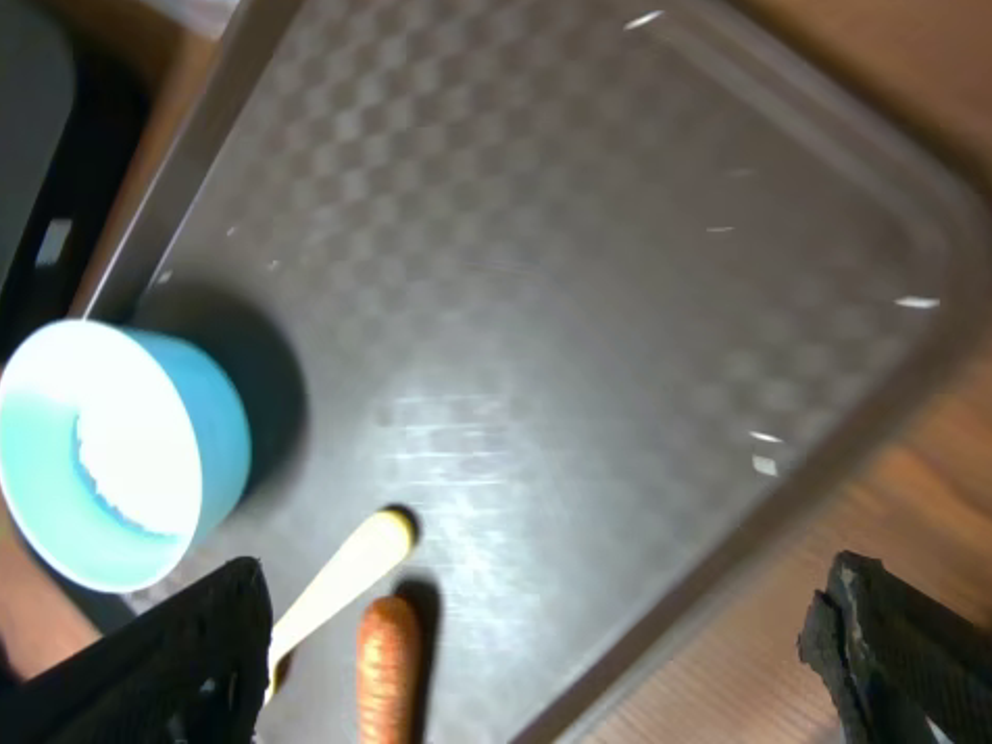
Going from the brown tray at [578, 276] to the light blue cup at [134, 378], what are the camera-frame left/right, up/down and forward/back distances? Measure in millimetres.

left: 215 mm, then down: 41 mm, then forward: 69 mm

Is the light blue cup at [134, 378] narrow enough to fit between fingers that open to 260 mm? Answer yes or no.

yes

